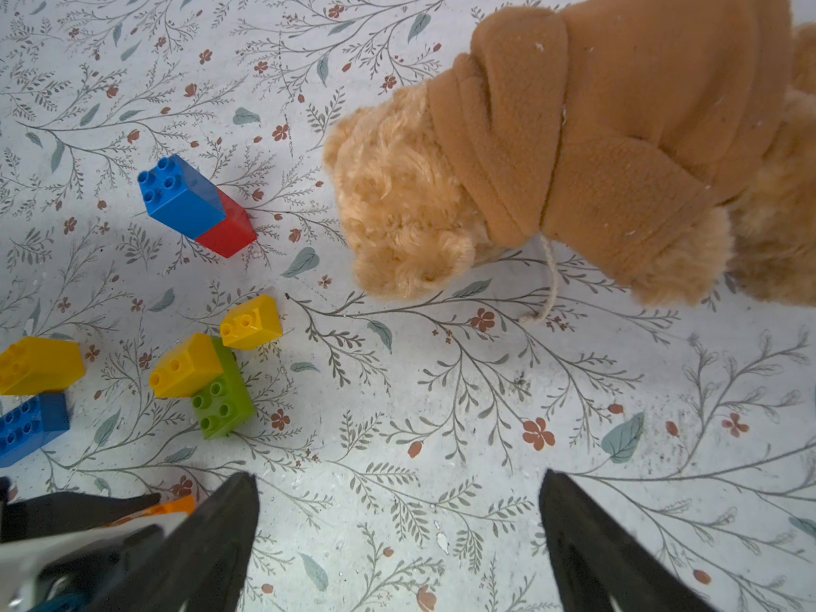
### From the camera's view, is it false that the blue brick near <181, 198> is to the right of the gripper?
Yes.

### If you removed whichever of the brown plush toy or the yellow brick near <187, 366> is further left in the image, which would remain?
The brown plush toy.

### Which way would you flick the brown plush toy, right or left from the camera's view, to widen its gap to the yellow brick near <187, 366>?
Right.

### If only the lime green brick near <222, 402> can be moved, which way, right or left, should it go in the camera image to line up with the gripper?
Right.

### Scrolling through this picture from its lower end, which of the yellow brick near <187, 366> or the brown plush toy do you come across first?
The yellow brick.

### Were the two exactly the same model, which would appear tinier in this gripper's view, the yellow brick near <187, 366> or the brown plush toy?
The yellow brick.

